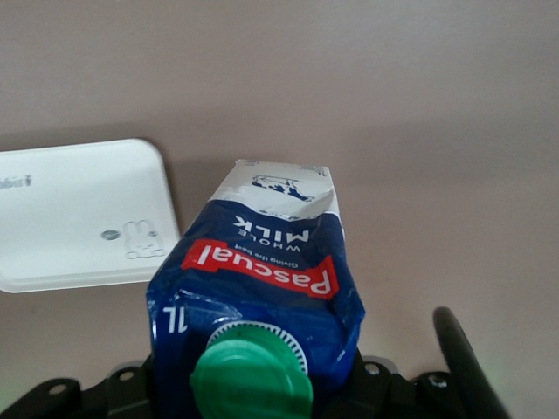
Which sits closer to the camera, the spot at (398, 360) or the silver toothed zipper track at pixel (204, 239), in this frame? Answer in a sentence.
I can't spot any silver toothed zipper track.
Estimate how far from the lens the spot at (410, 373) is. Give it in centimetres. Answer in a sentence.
I'd estimate 63.0 cm.
